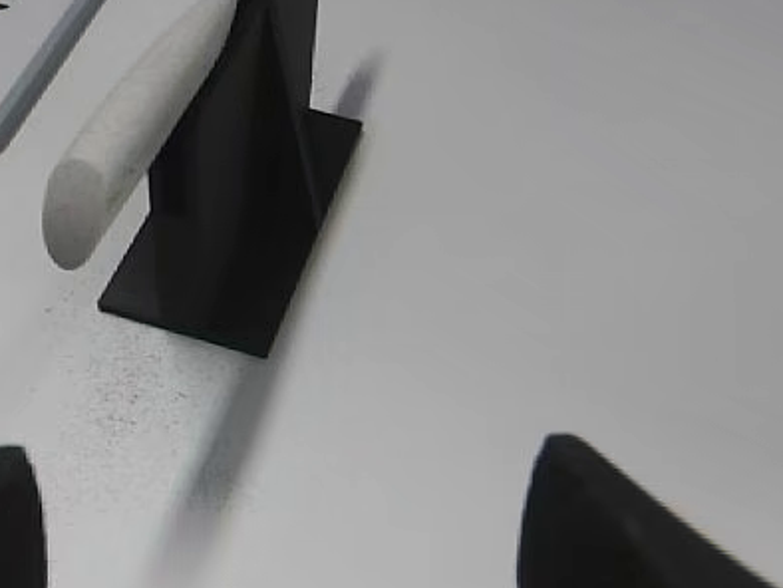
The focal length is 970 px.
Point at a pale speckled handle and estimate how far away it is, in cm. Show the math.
Location: (126, 134)
Endpoints: (107, 95), (167, 134)
Span in the image = √((167 − 107)² + (134 − 95)²) = 72 px
Physical span ≈ 2.1 cm
Depth = focal length × physical span ÷ span in the image = 970 × 2.1 ÷ 72 = 28.3 cm
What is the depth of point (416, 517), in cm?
37.2
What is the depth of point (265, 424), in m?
0.394
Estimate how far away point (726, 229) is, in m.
0.470
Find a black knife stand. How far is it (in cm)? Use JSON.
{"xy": [249, 165], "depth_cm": 40.5}
